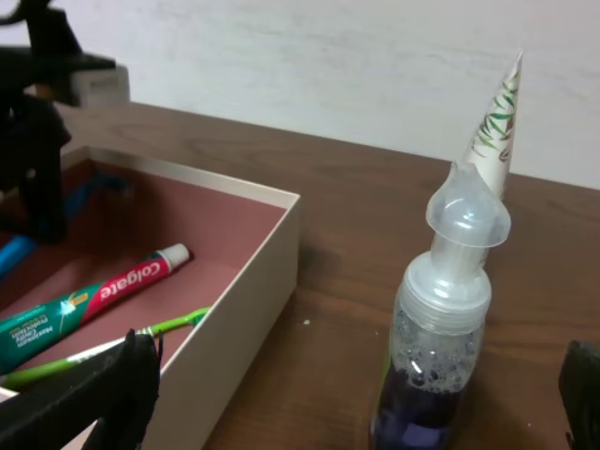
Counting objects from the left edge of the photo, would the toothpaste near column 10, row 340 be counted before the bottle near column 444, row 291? yes
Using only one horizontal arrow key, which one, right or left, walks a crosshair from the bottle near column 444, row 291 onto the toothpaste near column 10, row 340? left
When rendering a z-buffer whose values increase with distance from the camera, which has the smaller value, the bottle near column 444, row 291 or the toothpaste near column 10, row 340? the bottle
